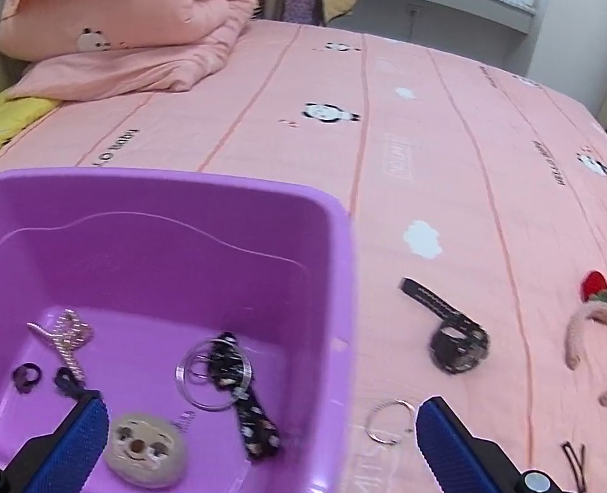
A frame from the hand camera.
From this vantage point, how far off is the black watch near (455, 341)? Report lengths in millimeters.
About 375 mm
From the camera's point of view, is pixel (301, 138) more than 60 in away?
Nope
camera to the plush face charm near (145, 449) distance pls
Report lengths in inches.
About 10.3 in
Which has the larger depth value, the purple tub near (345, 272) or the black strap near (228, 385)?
The black strap
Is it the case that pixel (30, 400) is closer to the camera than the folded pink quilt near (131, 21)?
Yep
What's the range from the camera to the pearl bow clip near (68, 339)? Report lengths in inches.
About 13.9 in
